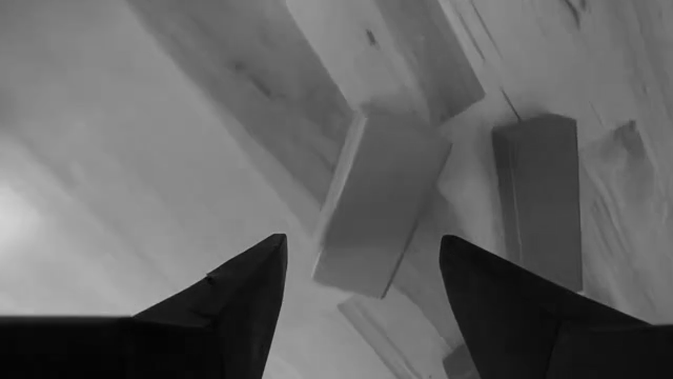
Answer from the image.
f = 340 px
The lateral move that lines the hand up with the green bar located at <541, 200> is 6.7 centimeters right.
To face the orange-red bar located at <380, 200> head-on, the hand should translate 0.3 centimeters right and 1.5 centimeters up.
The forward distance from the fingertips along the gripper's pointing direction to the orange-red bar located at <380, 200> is 0.8 centimeters.
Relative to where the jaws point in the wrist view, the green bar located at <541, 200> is 0.8 centimeters up.
